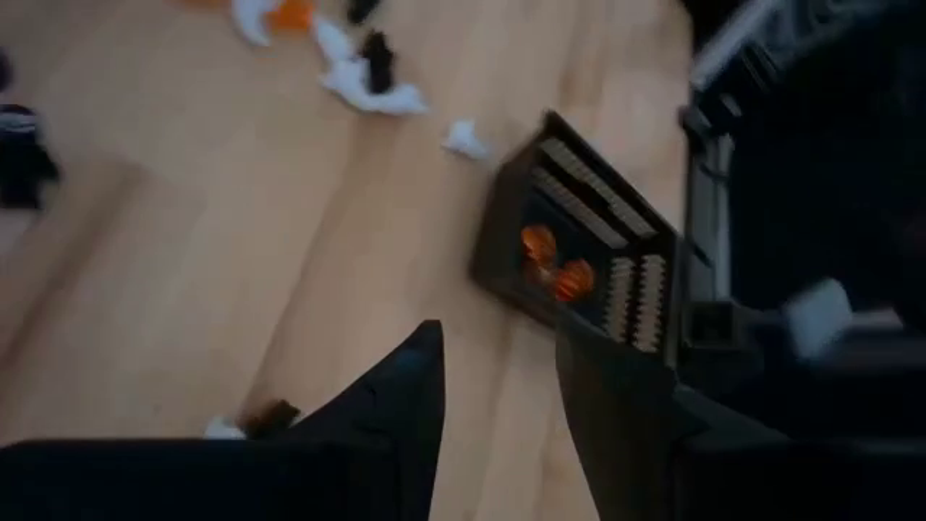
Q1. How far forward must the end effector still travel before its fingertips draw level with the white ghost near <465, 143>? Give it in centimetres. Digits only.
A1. 20.4

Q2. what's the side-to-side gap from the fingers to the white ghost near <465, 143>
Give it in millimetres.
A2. 12 to the left

